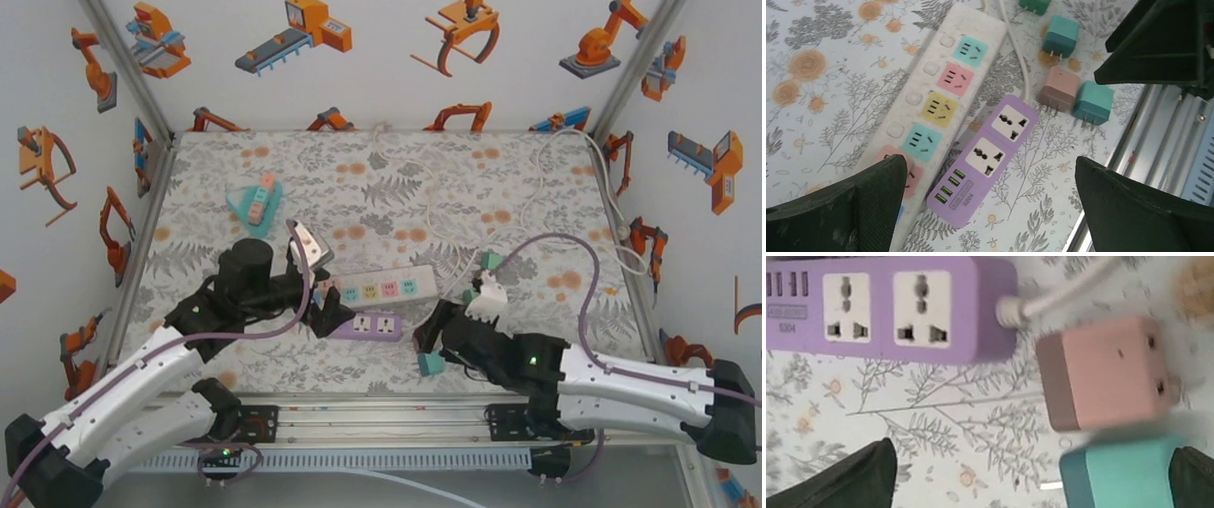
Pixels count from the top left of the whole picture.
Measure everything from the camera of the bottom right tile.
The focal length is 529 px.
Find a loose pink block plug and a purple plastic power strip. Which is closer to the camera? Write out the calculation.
Loose pink block plug: at (1103, 373), depth ≈ 20.0 cm
Purple plastic power strip: at (889, 310), depth ≈ 24.8 cm
Comparison: 20.0 < 24.8
Closer: loose pink block plug
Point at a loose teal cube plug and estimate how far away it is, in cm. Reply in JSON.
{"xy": [1123, 493], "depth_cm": 20.2}
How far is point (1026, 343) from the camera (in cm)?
24.7
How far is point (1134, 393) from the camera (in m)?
0.20
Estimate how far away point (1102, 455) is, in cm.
20.7
